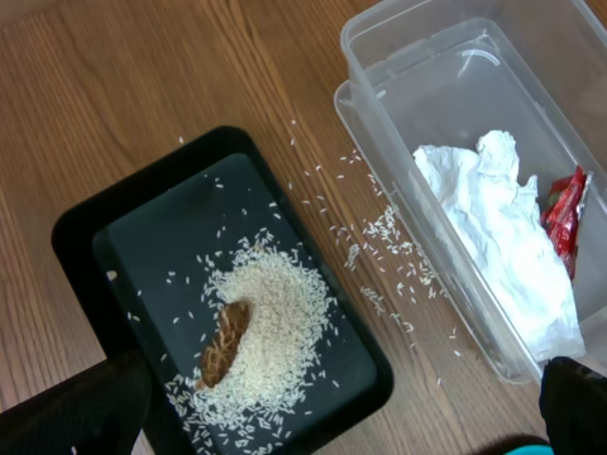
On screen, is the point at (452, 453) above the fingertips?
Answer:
No
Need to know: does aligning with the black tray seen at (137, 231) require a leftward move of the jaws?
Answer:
Yes
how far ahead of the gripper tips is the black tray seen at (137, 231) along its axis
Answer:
26.6 cm
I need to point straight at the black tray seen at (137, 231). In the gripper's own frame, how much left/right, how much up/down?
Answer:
Left 19.4 cm, down 9.6 cm
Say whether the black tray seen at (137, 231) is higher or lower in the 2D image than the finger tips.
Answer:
Higher
